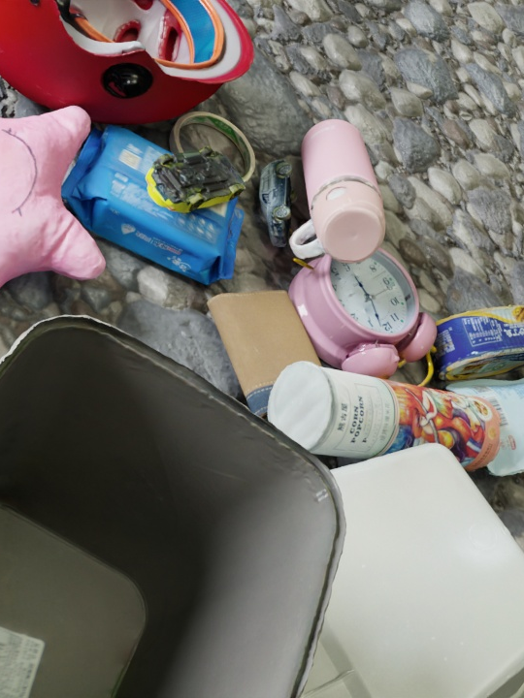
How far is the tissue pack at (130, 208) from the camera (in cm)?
75.3
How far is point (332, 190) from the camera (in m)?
0.787
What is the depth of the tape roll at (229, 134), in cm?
84.5
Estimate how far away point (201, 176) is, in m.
0.711
